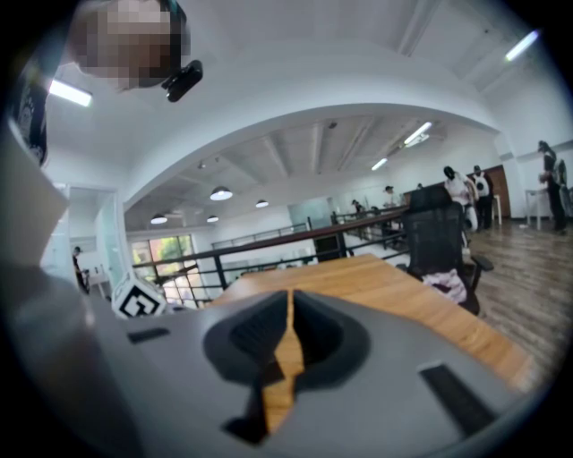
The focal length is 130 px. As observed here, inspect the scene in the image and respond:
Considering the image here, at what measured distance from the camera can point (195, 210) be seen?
5.261 m

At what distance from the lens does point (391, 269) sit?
57.2 centimetres

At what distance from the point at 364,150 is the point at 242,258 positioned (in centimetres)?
663.0

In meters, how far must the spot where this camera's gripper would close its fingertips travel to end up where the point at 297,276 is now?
0.744

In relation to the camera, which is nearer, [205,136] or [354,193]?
[205,136]

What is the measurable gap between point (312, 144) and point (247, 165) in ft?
8.077

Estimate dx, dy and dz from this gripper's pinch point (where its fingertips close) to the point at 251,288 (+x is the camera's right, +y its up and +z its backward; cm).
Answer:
(-23.2, -32.6, -64.1)

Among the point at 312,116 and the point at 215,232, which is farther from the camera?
the point at 215,232

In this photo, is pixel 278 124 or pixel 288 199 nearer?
pixel 278 124

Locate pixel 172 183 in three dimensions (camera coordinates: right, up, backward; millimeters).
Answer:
(-4364, 1526, -3903)

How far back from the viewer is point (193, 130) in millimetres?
1248

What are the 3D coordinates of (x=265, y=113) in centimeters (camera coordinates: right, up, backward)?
(-26.0, 113.9, -112.5)

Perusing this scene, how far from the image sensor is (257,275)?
3.103 ft

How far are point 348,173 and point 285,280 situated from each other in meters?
6.281

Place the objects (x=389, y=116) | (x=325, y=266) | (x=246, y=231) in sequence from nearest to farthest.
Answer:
(x=325, y=266), (x=389, y=116), (x=246, y=231)

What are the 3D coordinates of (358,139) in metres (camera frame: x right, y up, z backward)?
(2.179, 2.792, -3.668)

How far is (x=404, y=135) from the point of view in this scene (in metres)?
3.253

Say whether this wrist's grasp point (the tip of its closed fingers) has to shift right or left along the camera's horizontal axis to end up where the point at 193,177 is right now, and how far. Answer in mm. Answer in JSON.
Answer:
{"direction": "left", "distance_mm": 3581}

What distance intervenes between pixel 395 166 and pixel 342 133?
307.4 centimetres

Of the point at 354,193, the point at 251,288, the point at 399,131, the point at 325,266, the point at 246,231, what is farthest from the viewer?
the point at 246,231

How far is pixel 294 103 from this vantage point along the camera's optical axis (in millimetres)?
1088

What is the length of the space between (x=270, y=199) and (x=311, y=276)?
593.5cm

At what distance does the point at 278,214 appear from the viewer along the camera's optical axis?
20.973 feet

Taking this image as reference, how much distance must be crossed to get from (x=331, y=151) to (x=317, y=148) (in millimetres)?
740

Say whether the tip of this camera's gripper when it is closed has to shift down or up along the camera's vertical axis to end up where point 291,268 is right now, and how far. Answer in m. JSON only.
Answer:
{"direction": "down", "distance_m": 0.267}

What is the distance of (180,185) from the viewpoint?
166.83 inches

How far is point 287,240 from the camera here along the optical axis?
3.928 feet
